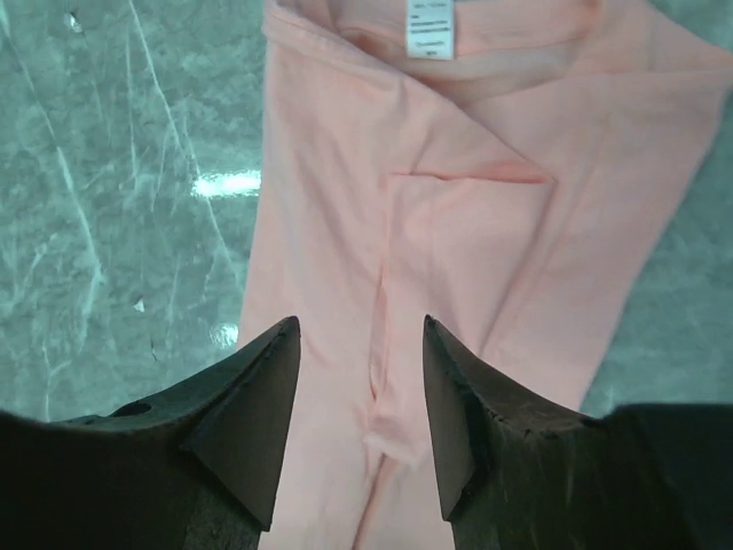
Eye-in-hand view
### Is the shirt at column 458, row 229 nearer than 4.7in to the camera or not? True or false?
False

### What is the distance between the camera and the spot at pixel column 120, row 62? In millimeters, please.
295mm

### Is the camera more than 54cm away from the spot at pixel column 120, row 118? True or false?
False

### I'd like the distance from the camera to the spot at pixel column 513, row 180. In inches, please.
10.0in

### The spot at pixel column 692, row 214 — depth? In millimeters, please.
240mm

